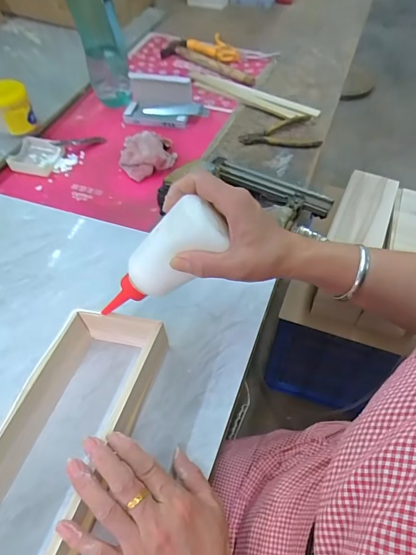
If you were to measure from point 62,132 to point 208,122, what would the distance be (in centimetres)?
28.9

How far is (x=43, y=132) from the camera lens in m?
0.775

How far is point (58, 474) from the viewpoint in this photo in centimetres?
34.4

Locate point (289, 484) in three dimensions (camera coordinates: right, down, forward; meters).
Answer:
(0.084, 0.214, 0.331)

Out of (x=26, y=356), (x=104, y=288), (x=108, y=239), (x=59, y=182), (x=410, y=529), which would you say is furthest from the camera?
(x=59, y=182)

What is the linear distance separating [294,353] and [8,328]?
2.228 ft

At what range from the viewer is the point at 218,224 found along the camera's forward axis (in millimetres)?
330

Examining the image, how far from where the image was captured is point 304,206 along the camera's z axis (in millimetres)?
573

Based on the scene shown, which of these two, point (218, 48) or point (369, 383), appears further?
point (218, 48)

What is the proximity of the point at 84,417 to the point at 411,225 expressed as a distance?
701 mm

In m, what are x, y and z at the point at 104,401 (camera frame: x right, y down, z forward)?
(-0.114, 0.141, 0.391)

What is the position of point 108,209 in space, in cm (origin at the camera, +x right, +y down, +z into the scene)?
(-15.9, -10.4, 63.0)

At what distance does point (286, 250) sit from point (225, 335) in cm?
15.3

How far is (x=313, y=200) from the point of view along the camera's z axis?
58.6 centimetres

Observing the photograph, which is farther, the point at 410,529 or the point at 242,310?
the point at 242,310

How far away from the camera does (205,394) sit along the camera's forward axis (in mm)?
388

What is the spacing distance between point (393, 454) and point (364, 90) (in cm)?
261.1

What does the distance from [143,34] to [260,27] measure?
310mm

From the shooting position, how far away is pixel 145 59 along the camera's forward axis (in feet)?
3.133

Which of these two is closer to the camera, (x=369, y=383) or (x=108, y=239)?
(x=108, y=239)

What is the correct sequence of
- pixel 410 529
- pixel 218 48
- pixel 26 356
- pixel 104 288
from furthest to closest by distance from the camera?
pixel 218 48
pixel 104 288
pixel 26 356
pixel 410 529

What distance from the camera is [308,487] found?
316mm

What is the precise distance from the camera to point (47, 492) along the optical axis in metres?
0.333
